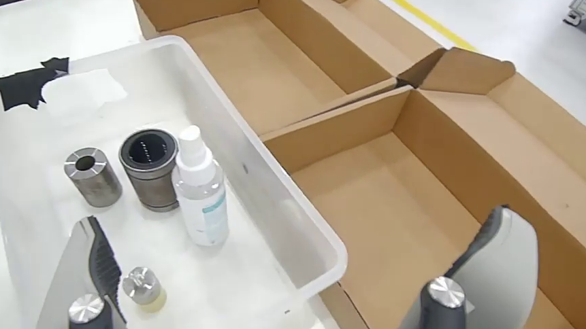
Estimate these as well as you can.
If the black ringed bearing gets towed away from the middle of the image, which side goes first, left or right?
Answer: left
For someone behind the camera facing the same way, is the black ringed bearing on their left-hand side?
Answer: yes
